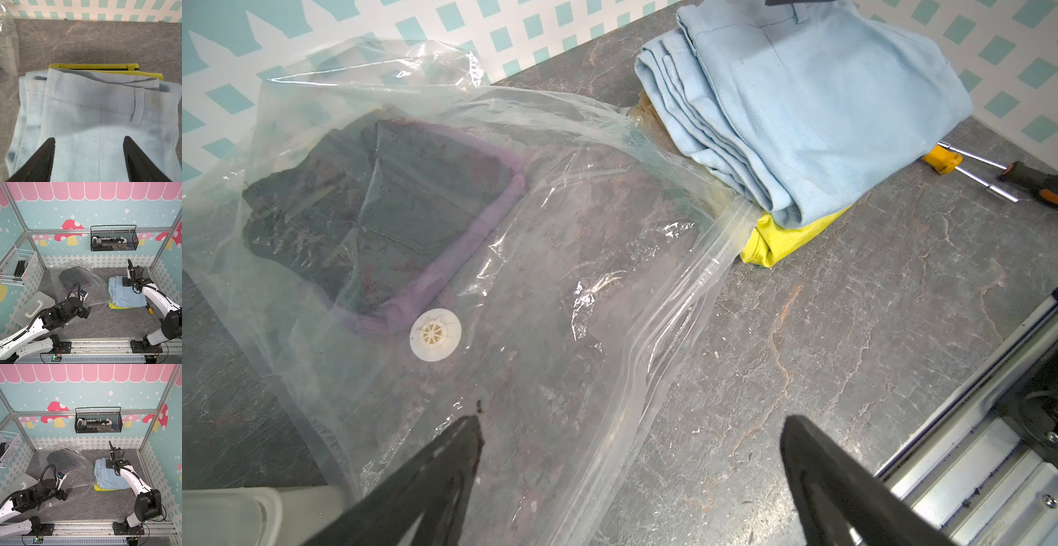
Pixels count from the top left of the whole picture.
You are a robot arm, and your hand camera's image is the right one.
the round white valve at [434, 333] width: 6 centimeters
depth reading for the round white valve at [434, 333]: 35 centimeters
